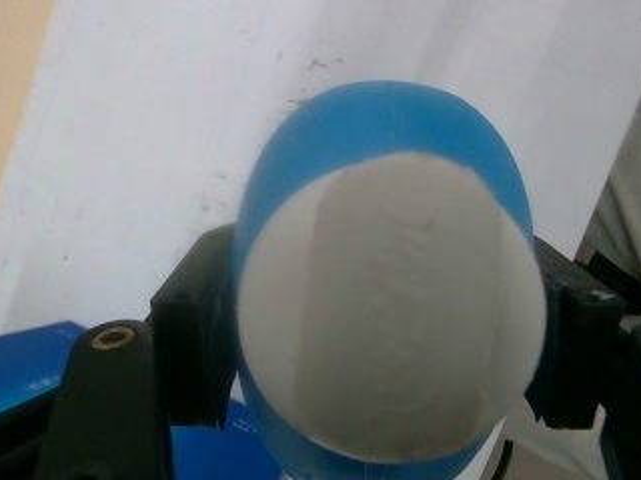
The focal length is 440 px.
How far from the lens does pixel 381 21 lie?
0.349 m

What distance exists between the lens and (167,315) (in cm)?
7.2

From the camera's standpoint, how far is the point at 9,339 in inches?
13.27

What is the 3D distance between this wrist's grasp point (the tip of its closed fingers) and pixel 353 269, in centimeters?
4.9

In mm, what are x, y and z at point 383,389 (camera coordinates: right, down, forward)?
(10, 23, 67)

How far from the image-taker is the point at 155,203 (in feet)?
1.277

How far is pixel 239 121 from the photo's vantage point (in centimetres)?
37.3

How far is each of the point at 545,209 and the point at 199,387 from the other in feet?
1.063

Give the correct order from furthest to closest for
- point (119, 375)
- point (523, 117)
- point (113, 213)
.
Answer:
point (113, 213) → point (523, 117) → point (119, 375)

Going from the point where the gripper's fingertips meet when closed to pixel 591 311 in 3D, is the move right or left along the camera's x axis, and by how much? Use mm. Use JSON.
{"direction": "right", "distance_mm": 35}

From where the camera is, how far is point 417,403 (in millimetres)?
67

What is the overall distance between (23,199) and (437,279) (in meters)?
0.465

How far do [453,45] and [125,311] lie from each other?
1.188ft

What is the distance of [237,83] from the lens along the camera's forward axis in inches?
14.67

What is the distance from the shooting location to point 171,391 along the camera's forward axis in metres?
0.076

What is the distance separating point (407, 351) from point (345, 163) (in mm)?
30

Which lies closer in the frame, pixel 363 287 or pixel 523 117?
pixel 363 287

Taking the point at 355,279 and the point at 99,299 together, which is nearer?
the point at 355,279

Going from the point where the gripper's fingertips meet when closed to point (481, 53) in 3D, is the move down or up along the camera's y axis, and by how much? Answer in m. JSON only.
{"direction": "up", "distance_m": 0.153}

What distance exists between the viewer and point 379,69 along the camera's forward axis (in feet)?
1.149

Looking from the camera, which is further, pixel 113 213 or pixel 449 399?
pixel 113 213

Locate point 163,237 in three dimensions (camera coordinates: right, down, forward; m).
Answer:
(-0.140, -0.003, 0.388)

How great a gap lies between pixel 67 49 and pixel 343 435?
46.0cm

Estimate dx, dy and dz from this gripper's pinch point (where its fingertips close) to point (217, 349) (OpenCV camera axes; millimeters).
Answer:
(-29, 12, -34)

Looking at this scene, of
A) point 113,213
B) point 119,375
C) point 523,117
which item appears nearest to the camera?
point 119,375

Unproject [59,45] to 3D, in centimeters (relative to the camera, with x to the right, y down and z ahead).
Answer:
(-24.3, -18.2, 40.4)
